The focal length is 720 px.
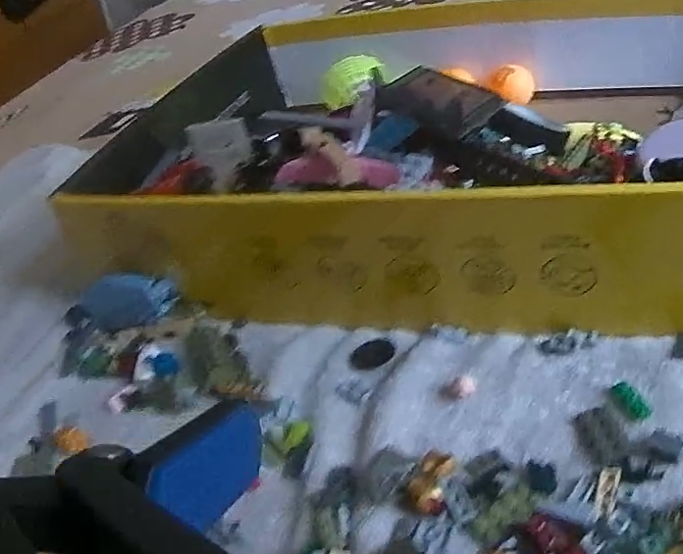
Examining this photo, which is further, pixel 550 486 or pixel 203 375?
pixel 203 375

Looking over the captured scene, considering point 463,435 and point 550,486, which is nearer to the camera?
point 550,486

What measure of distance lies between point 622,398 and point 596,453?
0.108ft

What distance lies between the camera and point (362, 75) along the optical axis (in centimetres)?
63.3

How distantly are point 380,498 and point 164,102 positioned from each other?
0.38 m

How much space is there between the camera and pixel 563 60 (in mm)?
593

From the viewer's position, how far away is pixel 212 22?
4.173 feet

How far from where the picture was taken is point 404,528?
0.29 meters

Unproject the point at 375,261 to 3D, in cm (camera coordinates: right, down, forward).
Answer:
(1.8, -0.8, 38.1)

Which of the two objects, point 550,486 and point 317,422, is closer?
point 550,486

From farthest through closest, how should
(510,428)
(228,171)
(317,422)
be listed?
1. (228,171)
2. (317,422)
3. (510,428)

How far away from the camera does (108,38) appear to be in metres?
1.39

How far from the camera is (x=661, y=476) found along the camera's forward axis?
0.28m

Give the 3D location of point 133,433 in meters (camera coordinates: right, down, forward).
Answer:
(-0.118, 0.087, 0.391)

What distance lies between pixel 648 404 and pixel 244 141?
0.30m

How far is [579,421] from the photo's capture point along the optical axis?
1.041 ft

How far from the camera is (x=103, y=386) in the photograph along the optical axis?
434 mm

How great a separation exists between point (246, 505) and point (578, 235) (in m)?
0.20

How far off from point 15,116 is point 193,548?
1203 millimetres

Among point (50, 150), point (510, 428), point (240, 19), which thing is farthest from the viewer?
point (240, 19)

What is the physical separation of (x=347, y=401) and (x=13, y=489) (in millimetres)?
284

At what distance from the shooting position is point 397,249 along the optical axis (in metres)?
0.37

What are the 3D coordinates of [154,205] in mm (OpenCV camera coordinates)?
(-110, -40, 415)
